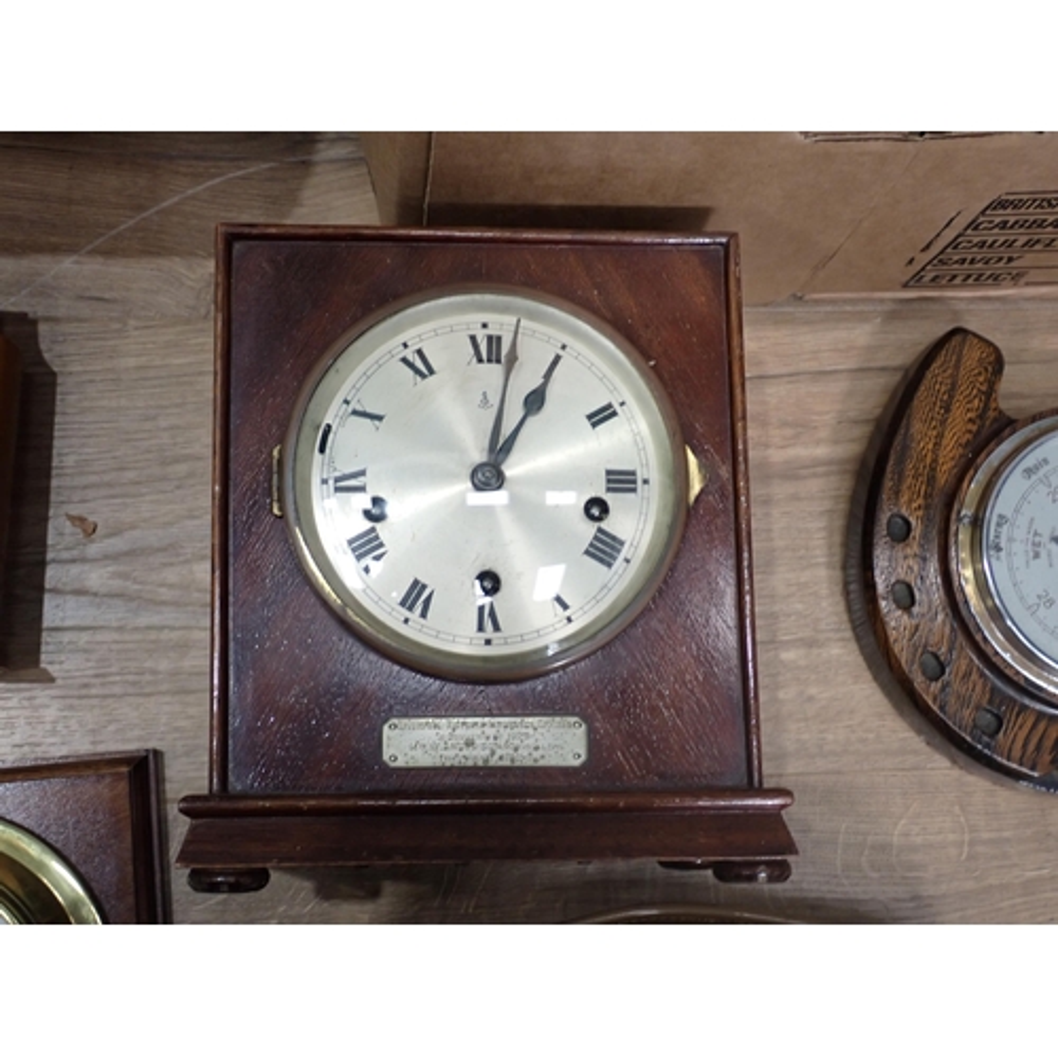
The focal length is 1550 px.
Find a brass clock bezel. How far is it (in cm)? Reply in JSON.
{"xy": [525, 661], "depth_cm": 67.2}
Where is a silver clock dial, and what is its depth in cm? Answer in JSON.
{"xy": [483, 483], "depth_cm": 68.5}
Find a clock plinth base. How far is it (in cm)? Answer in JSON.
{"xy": [491, 832], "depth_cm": 65.2}
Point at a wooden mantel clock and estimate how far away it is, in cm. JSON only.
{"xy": [483, 557], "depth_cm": 68.1}
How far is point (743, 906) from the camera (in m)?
0.793
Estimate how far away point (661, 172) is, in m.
0.710
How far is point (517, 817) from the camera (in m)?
0.656
